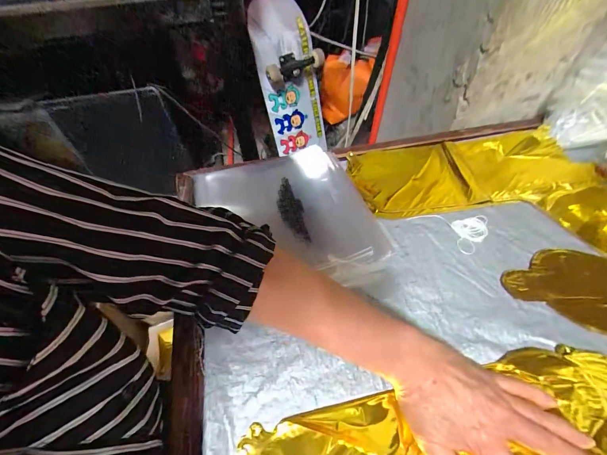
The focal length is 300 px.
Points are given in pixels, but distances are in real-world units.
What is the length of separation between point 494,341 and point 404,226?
0.552 feet

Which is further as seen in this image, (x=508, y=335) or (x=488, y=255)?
(x=488, y=255)

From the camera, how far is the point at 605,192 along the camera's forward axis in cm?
44.5

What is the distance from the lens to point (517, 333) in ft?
1.078

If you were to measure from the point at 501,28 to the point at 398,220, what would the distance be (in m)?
0.298

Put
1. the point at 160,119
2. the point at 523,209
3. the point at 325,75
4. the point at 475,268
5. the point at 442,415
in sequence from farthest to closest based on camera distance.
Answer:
the point at 325,75 > the point at 160,119 > the point at 523,209 > the point at 475,268 > the point at 442,415

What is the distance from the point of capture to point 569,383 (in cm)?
29.4

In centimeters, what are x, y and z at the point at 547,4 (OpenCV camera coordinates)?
(33.1, -30.2, 40.4)

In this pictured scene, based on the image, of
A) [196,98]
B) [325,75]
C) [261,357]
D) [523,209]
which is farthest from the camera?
[325,75]

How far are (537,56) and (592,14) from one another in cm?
7.2

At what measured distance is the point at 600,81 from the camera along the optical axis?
44.1 centimetres

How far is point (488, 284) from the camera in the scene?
14.37 inches

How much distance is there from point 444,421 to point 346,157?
362mm

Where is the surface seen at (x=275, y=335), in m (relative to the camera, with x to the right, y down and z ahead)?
(-0.031, 0.119, 0.328)

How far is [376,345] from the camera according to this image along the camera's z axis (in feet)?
0.878

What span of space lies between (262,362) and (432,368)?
16.6 cm

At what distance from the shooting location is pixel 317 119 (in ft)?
3.584

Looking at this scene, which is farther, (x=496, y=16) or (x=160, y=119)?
(x=160, y=119)

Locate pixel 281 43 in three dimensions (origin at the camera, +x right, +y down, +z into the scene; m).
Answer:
(-0.068, -0.573, 0.925)

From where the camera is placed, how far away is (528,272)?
1.216 ft

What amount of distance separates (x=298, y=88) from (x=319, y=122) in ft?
0.528

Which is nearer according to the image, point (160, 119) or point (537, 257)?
point (537, 257)

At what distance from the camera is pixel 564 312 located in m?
0.345
